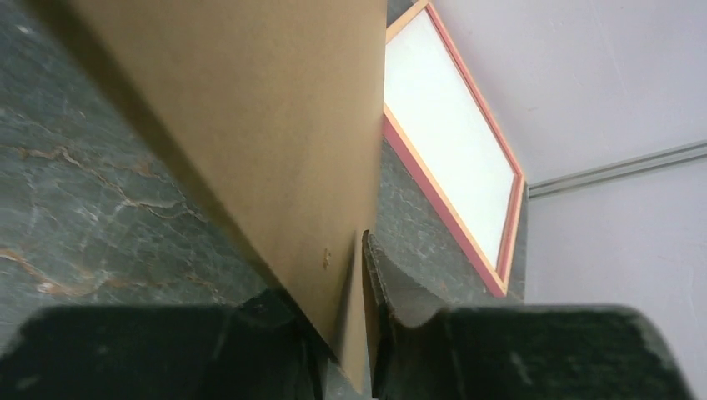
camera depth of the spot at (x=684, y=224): 62.7 centimeters.
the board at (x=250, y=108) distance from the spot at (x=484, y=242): 60.9 centimeters.
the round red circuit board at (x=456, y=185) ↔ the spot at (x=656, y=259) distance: Not visible.
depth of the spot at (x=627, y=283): 62.1 centimeters.
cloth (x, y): Not in the image.
